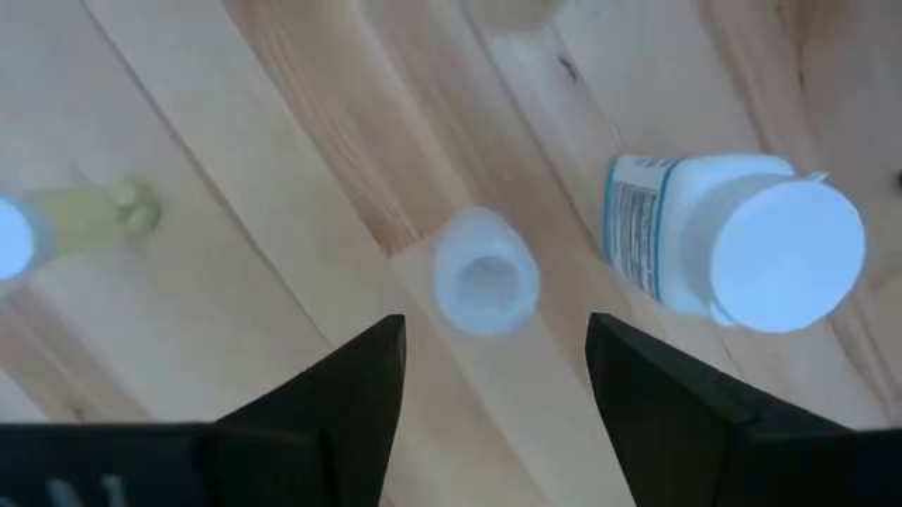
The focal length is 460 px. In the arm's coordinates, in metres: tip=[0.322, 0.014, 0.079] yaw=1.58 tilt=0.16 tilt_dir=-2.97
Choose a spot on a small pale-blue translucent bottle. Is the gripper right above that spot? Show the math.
Small pale-blue translucent bottle: pixel (484, 275)
Spot straight below the gripper: (495, 301)
Error right in the picture ≈ -0.004 m
Error up in the picture ≈ 0.008 m
Picture right, in the arm's axes = (cos(yaw), sin(yaw)) = (cos(1.58), sin(1.58)) = (-0.009, 1.000)
Picture up, in the arm's axes = (-sin(yaw), cos(yaw)) = (-1.000, -0.009)
Move = error right × picture right + error up × picture up = -0.004 × (-0.009, 1.000) + 0.008 × (-1.000, -0.009) = (-0.008, -0.004) m
New position = tip + move = (0.322, 0.014) + (-0.008, -0.004) = (0.314, 0.010) m
Length of the move = √((-0.008)² + (-0.004)²) = 0.009 m
Lined up (within 0.02 m)? 0.009 < 0.02, so yes
